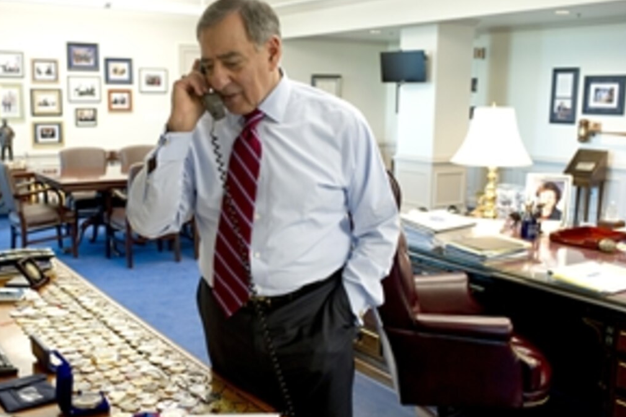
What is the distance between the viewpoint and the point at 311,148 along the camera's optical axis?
1.51 m

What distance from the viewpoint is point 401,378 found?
236 centimetres

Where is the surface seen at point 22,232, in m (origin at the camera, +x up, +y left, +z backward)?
(-0.21, 2.52, -5.49)

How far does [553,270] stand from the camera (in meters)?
2.39

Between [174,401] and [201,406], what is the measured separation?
6 cm

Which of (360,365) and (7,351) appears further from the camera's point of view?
(360,365)

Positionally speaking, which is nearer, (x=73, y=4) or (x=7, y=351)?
(x=7, y=351)

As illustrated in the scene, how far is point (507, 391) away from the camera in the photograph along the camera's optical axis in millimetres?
2241

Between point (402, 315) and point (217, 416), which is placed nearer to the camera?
point (217, 416)

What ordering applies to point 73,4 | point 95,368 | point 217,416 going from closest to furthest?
point 217,416 → point 95,368 → point 73,4

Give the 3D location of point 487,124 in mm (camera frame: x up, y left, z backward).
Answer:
(439, -918, -3327)

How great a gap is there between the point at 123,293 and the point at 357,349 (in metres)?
2.21

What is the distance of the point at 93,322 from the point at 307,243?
730mm

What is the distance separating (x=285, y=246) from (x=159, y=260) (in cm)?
454

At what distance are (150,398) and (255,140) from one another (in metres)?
0.62

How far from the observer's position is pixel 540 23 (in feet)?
24.2

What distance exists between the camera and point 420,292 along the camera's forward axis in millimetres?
2680

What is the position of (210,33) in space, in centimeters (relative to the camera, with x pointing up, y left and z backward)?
(38, 22, -136)

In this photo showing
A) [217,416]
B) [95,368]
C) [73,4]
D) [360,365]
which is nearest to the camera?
[217,416]

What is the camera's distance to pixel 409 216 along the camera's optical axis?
10.0 ft

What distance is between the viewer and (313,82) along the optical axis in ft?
32.1

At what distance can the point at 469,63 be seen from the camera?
727 centimetres

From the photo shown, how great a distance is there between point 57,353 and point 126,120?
7742 mm
